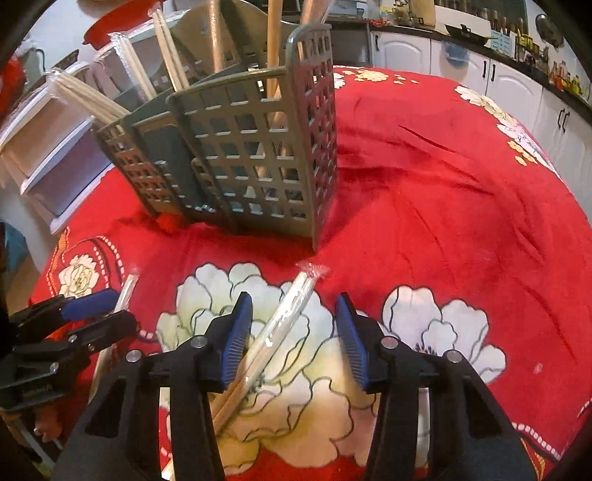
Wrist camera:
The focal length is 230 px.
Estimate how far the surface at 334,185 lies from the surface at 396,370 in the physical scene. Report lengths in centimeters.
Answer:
13.1 cm.
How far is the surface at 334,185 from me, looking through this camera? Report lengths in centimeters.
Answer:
16.1 cm.
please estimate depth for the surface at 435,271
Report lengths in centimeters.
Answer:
11.4 cm.
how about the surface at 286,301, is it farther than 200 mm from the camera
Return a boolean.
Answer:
False
